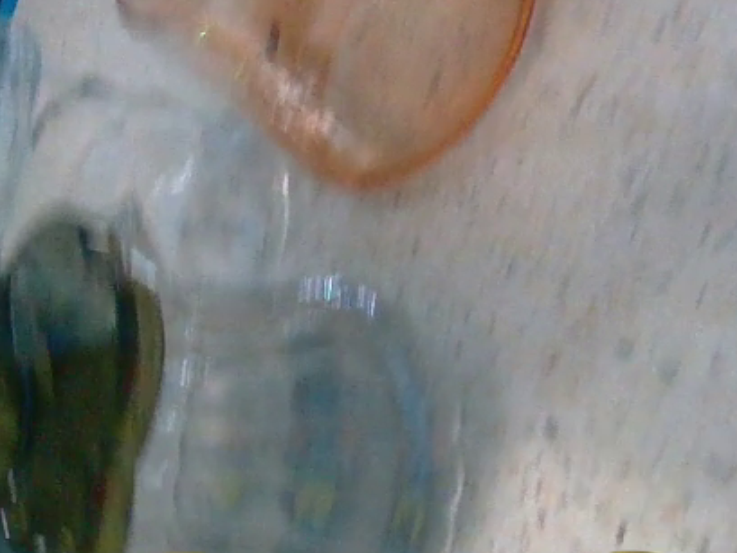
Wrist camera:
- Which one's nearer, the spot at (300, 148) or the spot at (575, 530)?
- the spot at (575, 530)
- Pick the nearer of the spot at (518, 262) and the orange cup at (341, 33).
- the spot at (518, 262)
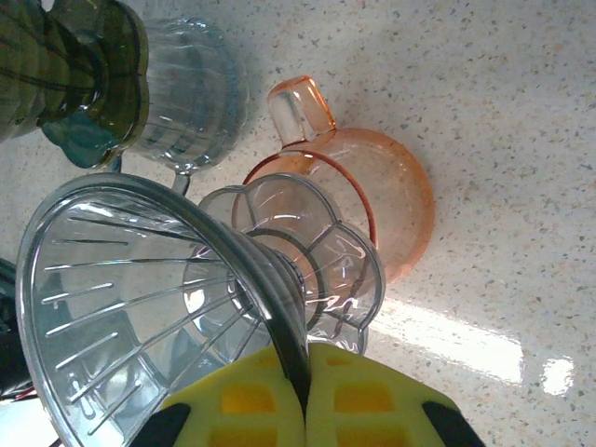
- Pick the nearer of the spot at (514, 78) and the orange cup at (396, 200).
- the spot at (514, 78)
